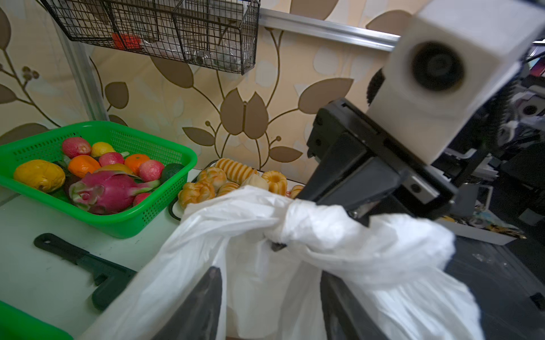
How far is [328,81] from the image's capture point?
0.502m

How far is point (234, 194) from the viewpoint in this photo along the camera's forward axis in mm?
94

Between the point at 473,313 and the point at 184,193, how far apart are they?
486mm

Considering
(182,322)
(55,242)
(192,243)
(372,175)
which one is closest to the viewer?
(182,322)

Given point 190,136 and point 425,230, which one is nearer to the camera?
point 425,230

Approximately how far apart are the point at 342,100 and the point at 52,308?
49.1 cm

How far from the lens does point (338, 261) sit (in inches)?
2.87

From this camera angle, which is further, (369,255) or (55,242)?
(55,242)

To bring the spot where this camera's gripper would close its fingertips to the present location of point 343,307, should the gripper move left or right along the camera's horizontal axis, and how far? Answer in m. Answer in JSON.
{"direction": "right", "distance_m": 0.026}

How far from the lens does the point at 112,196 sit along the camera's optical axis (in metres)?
0.383

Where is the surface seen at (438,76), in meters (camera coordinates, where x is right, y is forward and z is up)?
(0.066, 0.075, 0.035)

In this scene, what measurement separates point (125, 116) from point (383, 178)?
77.6 centimetres

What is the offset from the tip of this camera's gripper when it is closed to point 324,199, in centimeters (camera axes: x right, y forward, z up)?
(3.1, 1.6, 3.5)

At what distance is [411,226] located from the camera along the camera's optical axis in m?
0.074

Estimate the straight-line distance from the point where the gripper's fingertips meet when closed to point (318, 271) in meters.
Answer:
0.029

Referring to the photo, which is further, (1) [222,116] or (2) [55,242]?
(1) [222,116]

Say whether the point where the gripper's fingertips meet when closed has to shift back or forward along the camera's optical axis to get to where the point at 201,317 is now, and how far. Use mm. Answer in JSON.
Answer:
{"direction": "back", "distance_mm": 25}

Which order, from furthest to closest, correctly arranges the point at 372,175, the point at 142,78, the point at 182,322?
the point at 142,78 > the point at 372,175 > the point at 182,322

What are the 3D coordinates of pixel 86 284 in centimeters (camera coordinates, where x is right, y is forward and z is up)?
(-31.9, 32.5, -18.5)

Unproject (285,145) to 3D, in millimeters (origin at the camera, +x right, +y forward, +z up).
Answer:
(42, 613, 74)

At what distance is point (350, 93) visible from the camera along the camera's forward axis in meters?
0.510

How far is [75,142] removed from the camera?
48.8cm

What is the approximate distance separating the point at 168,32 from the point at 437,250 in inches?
23.89

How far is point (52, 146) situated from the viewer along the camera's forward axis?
1.572 ft

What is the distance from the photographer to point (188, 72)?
0.535 m

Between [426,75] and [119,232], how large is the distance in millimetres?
496

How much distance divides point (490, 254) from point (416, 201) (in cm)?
67.8
